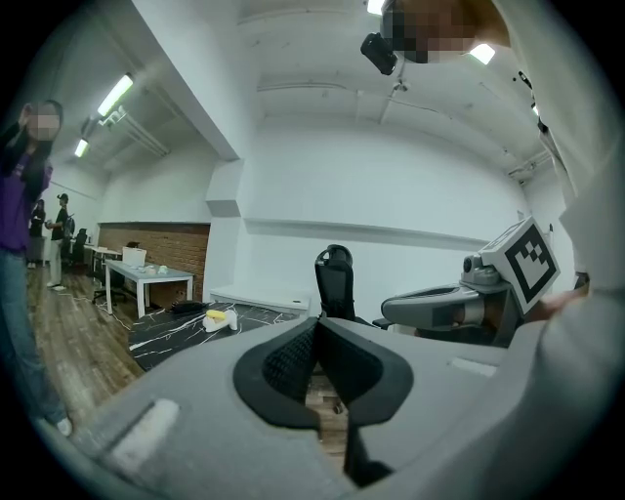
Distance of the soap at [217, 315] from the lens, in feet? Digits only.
1.8
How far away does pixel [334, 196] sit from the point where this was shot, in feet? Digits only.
4.9
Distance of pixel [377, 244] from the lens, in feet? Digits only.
5.0
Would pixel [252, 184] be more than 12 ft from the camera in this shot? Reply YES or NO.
NO
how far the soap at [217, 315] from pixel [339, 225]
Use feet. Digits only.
4.3
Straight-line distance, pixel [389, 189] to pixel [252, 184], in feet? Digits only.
5.1
